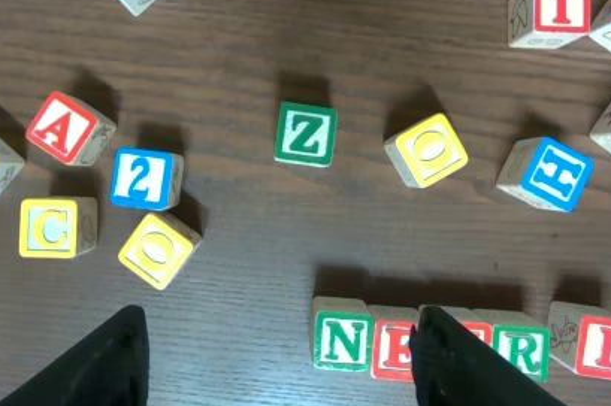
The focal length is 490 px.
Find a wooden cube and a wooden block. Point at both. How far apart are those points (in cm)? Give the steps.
Wooden cube: at (550, 6), depth ≈ 25.2 cm
Wooden block: at (593, 336), depth ≈ 24.6 cm
Difference in the image plane ≈ 17.2 cm
Depth difference = 25.2 − 24.6 = 0.6 cm
Straight-line distance = √(difference in the image plane² + depth difference²) = √(17.2² + 0.6²) = 17.2 cm
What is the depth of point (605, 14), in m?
0.271
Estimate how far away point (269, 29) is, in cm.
28.2
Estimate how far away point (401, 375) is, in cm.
24.7
